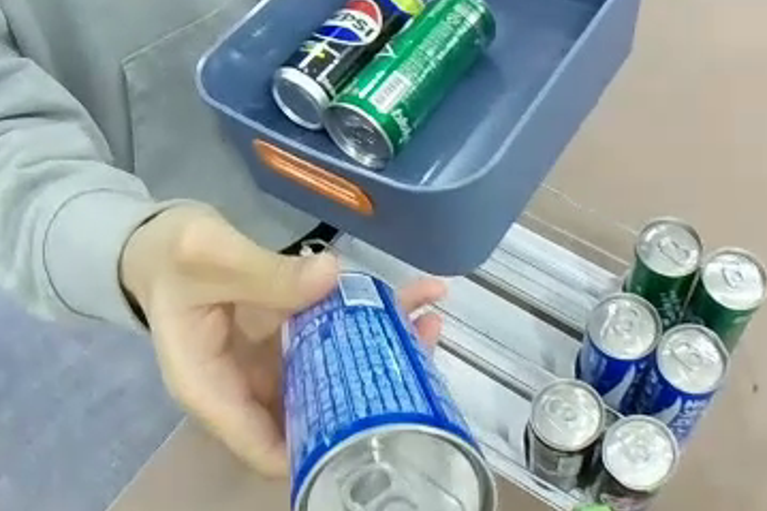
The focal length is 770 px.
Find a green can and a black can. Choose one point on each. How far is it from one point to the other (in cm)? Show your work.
Green can: at (374, 118), depth ≈ 44.0 cm
Black can: at (347, 43), depth ≈ 47.6 cm
Gap across the image ≈ 6.0 cm
Depth gap = 47.6 - 44.0 = 3.6 cm
Total distance = sqrt(gap across the image^2 + depth gap^2) = sqrt(6.0^2 + 3.6^2) = 7.0 cm
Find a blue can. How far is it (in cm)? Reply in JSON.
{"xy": [684, 377], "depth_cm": 48.7}
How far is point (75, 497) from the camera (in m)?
1.615
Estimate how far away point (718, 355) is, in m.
0.492
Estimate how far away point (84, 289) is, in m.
0.377
